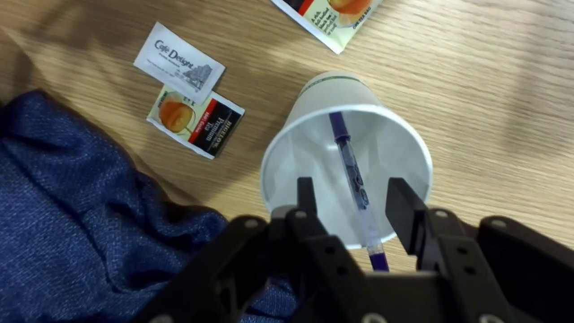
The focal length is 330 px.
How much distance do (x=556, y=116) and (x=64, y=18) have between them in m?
0.367

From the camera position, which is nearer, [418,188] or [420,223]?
[420,223]

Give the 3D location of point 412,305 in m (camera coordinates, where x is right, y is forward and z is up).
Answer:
(0.031, 0.084, -0.037)

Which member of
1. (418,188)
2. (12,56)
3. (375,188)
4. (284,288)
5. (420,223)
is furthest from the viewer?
(284,288)

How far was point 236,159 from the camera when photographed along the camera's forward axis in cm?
28.3

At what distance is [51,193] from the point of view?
0.877 ft

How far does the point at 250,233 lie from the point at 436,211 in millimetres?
72

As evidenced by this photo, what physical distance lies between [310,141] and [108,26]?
6.51 inches

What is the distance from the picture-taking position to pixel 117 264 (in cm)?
24.4

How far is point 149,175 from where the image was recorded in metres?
0.295

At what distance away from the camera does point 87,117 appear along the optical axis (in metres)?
0.271

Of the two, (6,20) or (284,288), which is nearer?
(6,20)

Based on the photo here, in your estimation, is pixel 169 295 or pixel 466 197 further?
pixel 466 197

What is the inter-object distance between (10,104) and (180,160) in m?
0.133

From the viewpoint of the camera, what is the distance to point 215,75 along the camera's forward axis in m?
0.244

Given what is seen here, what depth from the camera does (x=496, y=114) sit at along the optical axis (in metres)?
0.251

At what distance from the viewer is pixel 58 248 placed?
10.79 inches

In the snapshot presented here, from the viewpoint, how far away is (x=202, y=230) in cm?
30.4

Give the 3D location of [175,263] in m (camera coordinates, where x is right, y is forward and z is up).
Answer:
(-0.095, 0.274, -0.084)

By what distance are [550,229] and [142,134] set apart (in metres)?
0.372

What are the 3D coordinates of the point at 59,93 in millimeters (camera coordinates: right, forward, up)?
(-183, 263, 55)

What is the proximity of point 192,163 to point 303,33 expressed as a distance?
0.471 ft

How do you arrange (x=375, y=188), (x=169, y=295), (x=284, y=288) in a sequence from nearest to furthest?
(x=169, y=295), (x=375, y=188), (x=284, y=288)
